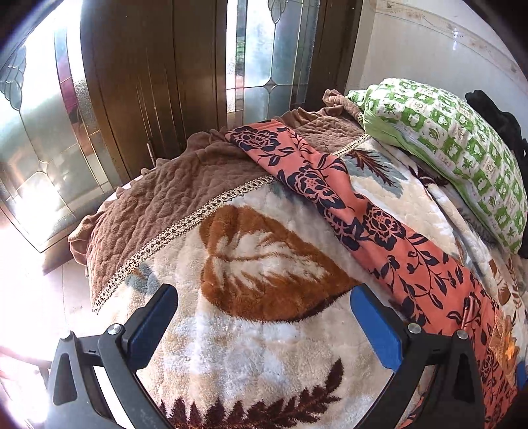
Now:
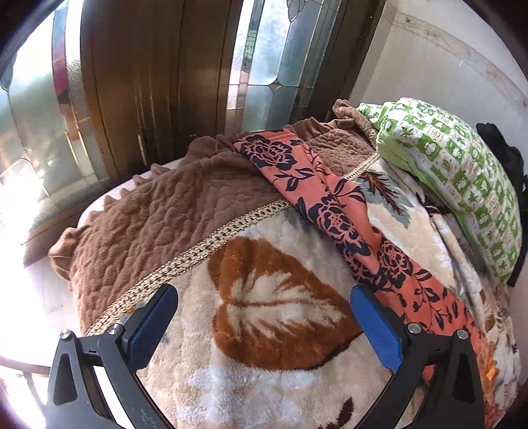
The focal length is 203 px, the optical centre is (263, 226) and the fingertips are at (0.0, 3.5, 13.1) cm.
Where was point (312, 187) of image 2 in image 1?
[292, 161]
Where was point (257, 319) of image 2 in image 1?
[240, 272]
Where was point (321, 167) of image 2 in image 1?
[306, 147]
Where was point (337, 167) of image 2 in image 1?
[324, 147]
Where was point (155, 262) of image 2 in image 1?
[156, 230]
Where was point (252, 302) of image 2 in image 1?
[236, 257]
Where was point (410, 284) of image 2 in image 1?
[403, 246]
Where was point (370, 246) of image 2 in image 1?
[353, 209]
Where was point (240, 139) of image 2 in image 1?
[229, 131]
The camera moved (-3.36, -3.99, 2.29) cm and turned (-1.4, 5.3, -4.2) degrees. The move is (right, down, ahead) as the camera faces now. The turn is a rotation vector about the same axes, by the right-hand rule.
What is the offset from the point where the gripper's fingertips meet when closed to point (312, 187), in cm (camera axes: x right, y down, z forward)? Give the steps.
Same point in image 1: (292, 161)
Lens distortion: small
Corrected for the turn = (292, 161) rotated by (1.4, -5.3, 4.2) degrees = (278, 158)
Shift in x = 278 - 312 = -34 px
Pixels from centre = 278 - 263 = 15 px
Depth = (focal length * move right - pixels from centre * move ahead) / shift = (203 * (-3.36) - 15 * 2.29) / (-34) = (-682.08 - 34.35) / (-34) = -716.43 / (-34) = 21.1 cm
Right of the camera ≈ 5.3 cm
Down from the camera ≈ -4.2 cm
From the fingertips = (right, down, depth) - fingertips = (5.3, -4.2, 21.1) - (0.0, 3.5, 13.1) = (5.3, -7.7, 8.0) cm
Would the fingertips close on that exact spot? no
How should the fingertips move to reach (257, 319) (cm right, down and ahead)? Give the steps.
Same point in image 1: (240, 272)
Lens distortion: too large to triangulate
Estimated depth ≈ 14.7 cm
Right of the camera ≈ -0.4 cm
Down from the camera ≈ 7.2 cm
From the fingertips = (right, down, depth) - fingertips = (-0.4, 7.2, 14.7) - (0.0, 3.5, 13.1) = (-0.4, 3.7, 1.6) cm
Would the fingertips close on that exact spot? no
